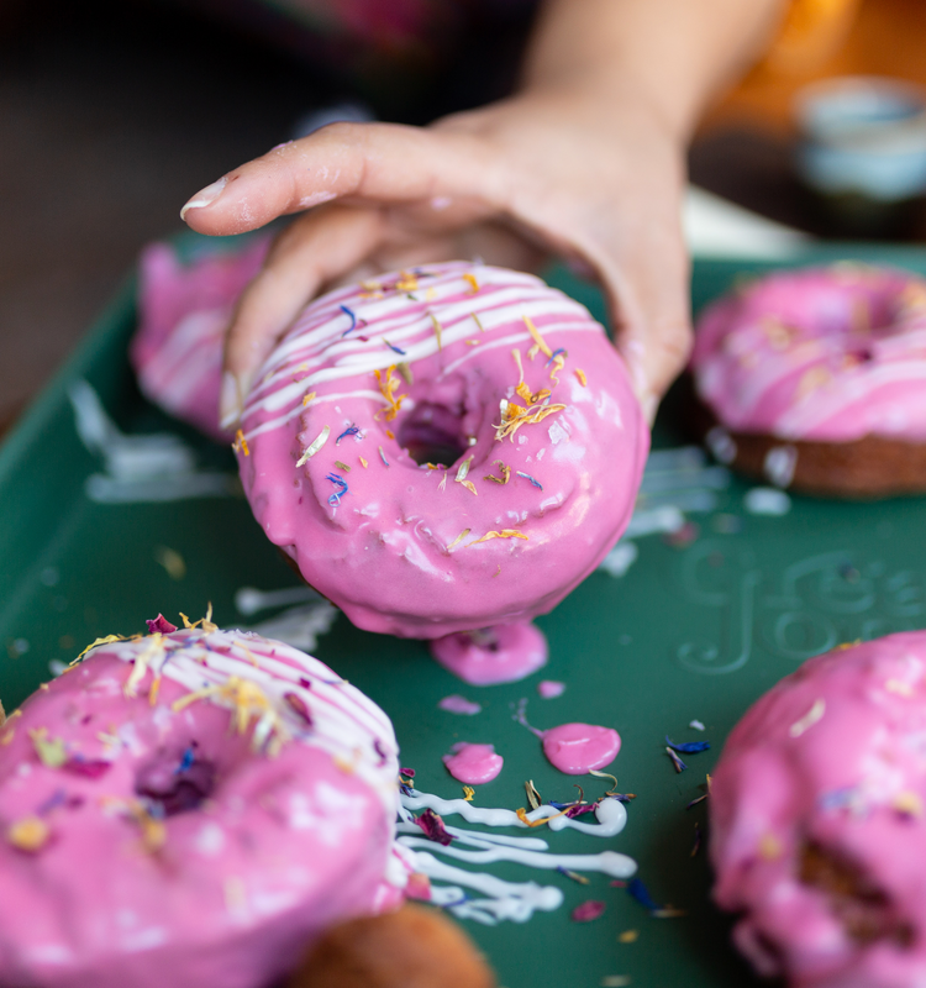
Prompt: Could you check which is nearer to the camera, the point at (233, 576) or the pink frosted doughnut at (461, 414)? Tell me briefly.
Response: Closer: the pink frosted doughnut at (461, 414)

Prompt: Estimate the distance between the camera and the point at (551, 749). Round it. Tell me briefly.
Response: Estimated at 34 centimetres.

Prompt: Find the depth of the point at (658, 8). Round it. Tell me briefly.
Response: Roughly 46 centimetres.

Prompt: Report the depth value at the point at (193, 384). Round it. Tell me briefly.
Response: Maybe 44 centimetres.

